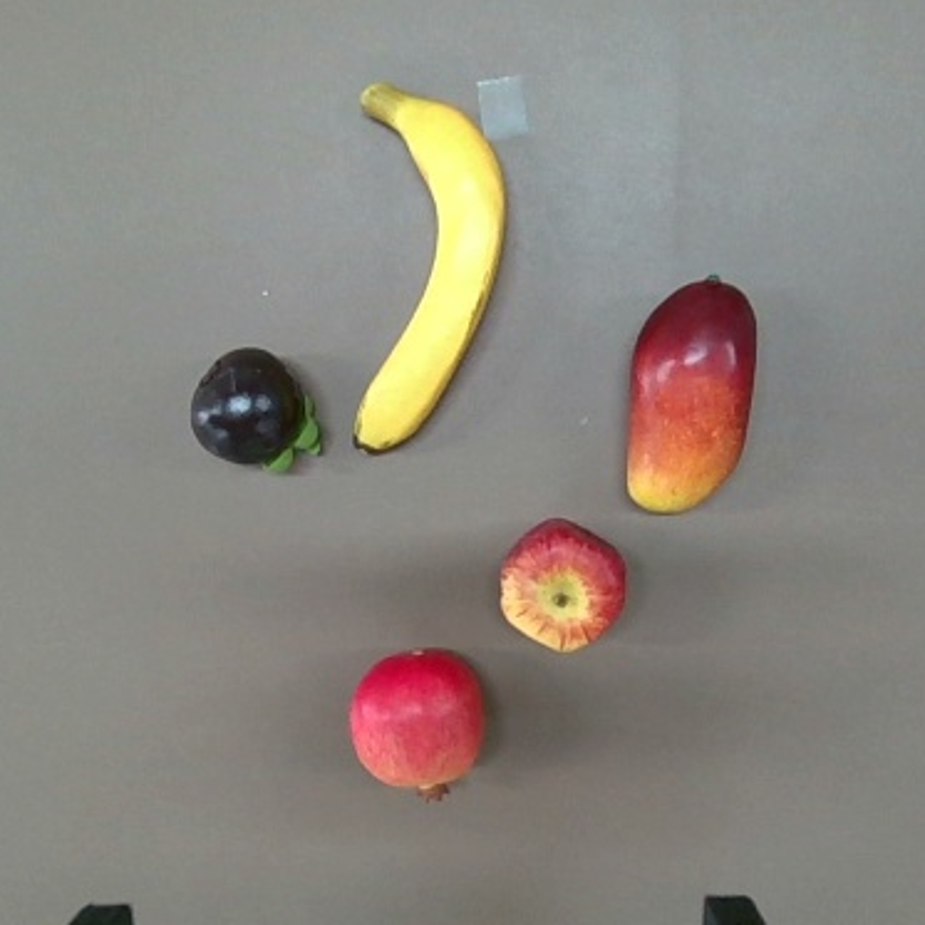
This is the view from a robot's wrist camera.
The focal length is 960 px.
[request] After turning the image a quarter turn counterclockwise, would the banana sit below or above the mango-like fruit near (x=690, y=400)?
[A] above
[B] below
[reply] [B]
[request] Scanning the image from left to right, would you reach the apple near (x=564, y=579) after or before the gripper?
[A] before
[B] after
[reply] [B]
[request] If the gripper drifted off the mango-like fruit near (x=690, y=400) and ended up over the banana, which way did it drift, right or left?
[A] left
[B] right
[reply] [A]
